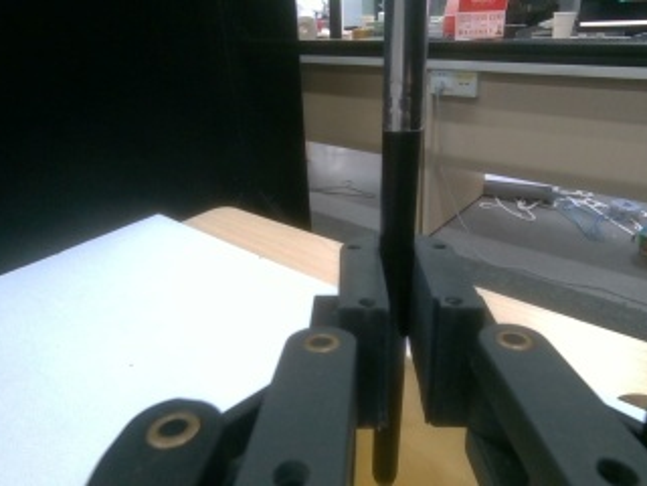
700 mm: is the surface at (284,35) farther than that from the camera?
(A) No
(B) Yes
(B)
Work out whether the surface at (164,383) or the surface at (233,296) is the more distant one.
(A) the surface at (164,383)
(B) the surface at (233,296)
(B)
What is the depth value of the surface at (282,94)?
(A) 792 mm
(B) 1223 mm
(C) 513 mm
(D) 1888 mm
(B)
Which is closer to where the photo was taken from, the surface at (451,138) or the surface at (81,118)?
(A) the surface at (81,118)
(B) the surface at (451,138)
(A)
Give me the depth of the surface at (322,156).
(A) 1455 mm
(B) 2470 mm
(B)
